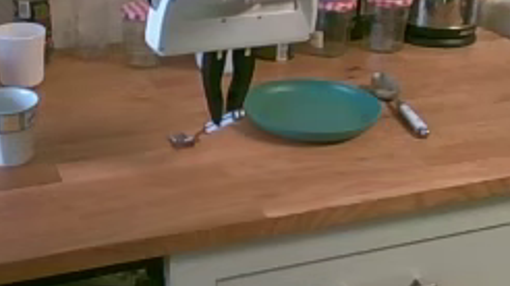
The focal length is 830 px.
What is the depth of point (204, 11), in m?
0.879
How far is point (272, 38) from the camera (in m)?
0.924
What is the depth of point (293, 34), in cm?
93.3
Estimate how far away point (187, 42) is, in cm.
88.4
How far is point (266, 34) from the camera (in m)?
0.919
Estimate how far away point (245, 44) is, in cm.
91.5
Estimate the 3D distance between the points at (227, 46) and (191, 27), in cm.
5.2
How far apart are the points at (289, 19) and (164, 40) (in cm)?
15.1
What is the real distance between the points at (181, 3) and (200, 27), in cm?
3.8
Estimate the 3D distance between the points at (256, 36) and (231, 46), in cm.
3.1
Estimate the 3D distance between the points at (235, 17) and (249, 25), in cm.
2.2
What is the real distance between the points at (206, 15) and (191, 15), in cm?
1.7
